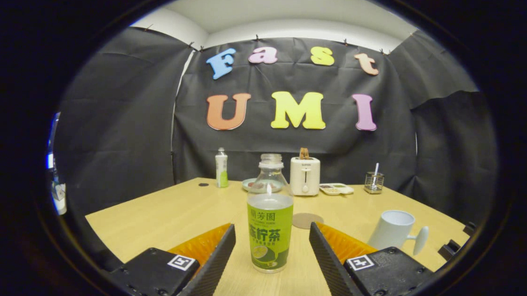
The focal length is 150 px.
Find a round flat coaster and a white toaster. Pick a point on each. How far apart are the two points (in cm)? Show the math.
Round flat coaster: pixel (307, 221), depth ≈ 38.5 cm
White toaster: pixel (304, 175), depth ≈ 59.5 cm
Offset in the image plane ≈ 13.1 cm
Depth offset = 59.5 - 38.5 = 21.0 cm
Total distance = √(offset in the image plane² + depth offset²) = √(13.1² + 21.0²) = 24.8 cm
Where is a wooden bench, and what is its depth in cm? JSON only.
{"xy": [157, 218], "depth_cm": 30.5}
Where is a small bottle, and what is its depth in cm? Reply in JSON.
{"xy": [222, 167], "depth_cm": 68.7}
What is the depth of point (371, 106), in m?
0.800
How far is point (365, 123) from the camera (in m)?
0.819
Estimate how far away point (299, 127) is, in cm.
88.3
